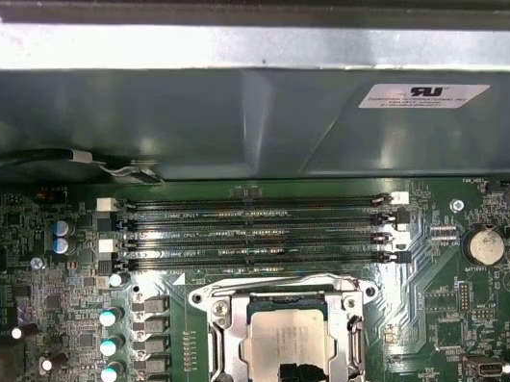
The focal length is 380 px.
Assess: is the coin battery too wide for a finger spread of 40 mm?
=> Nope
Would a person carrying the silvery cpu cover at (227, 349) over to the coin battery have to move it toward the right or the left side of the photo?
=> Right
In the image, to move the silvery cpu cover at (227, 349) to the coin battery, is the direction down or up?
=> Up
